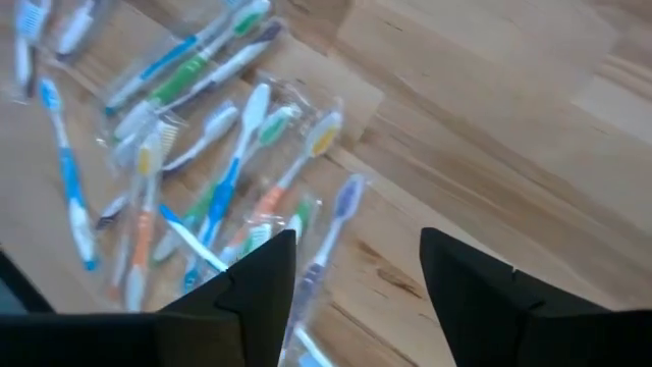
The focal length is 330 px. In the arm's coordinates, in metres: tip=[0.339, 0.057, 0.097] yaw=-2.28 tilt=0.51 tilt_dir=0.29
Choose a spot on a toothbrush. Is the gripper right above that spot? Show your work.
Toothbrush: at (77, 214)
Where the gripper would land: (422, 200)
Offset right in the image: about -0.311 m
Offset up in the image: about -0.028 m
Image right, in the arm's axes = (cos(yaw), sin(yaw)) = (cos(-2.28), sin(-2.28)) = (-0.651, -0.759)
Image up, in the arm's axes = (-sin(yaw), cos(yaw)) = (0.759, -0.651)
Move = offset right * image right + offset up * image up = -0.311 * (-0.651, -0.759) + (-0.028) * (0.759, -0.651) = (0.181, 0.254) m
New position = tip + move = (0.339, 0.057) + (0.181, 0.254) = (0.520, 0.311) m
Distance to move = sqrt(0.181^2 + 0.254^2) = 0.312 m
Lined up (within 0.02 m)? 0.312 >= 0.02, so no
